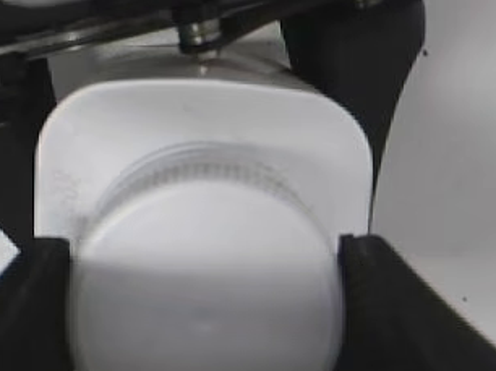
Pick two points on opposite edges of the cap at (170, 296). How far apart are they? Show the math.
True span ≈ 3.5 cm
Opposite edges: (70, 296), (339, 296)
Span in pixels = 339 − 70 = 269 px
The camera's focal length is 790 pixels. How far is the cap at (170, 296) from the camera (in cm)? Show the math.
Depth = focal length × true span ÷ span in pixels = 790 × 3.5 ÷ 269 = 10.3 cm
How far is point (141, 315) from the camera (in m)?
0.104
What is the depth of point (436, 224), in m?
0.233
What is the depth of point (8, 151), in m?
0.153
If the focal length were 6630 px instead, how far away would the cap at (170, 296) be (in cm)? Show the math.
Depth = focal length × true span ÷ span in pixels = 6630 × 3.5 ÷ 269 = 86.3 cm
